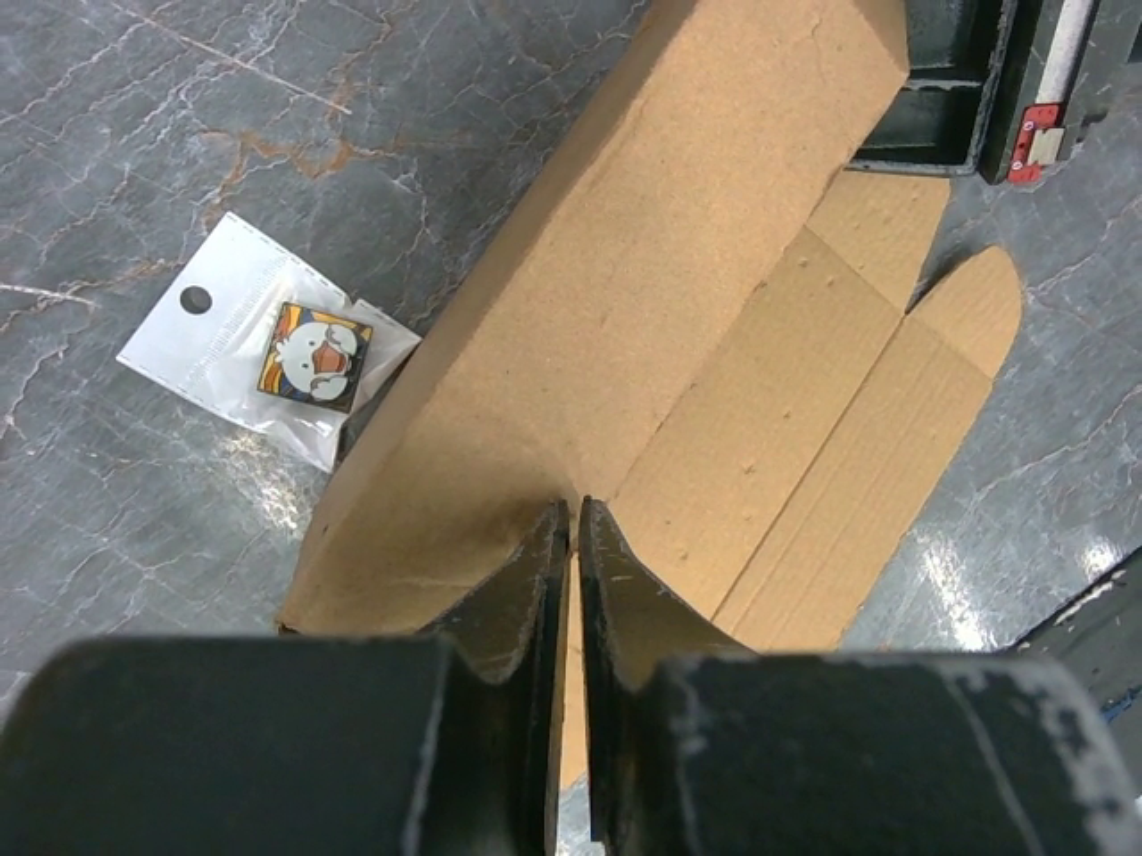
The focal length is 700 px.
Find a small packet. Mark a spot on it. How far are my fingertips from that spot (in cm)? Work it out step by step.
Where the fingertips would meet: pixel (570, 521), depth ≈ 14.9 cm
Small packet: pixel (252, 334), depth ≈ 20.2 cm
Forward = object depth − fingertip depth = 20.2 − 14.9 = 5.3 cm
Right of the fingertips ≈ -9.3 cm
Down from the fingertips ≈ -4.7 cm
Straight-line distance = √(forward² + right² + down²) = √(5.3² + (-9.3)² + (-4.7)²) = 11.7 cm
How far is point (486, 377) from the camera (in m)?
0.139
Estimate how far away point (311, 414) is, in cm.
20.8
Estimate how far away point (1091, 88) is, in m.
0.170
